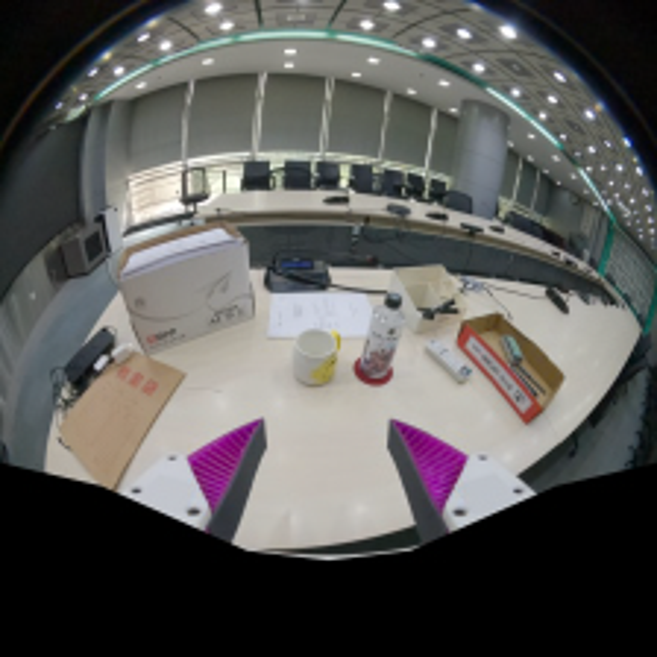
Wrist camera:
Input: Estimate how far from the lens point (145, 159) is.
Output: About 2.987 meters.
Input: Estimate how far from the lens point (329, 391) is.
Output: About 0.512 meters.
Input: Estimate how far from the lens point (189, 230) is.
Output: About 0.602 meters.
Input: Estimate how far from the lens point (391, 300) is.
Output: About 0.442 meters.
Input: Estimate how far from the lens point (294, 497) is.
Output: About 0.336 meters.
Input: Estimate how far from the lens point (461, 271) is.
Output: About 2.586 meters.
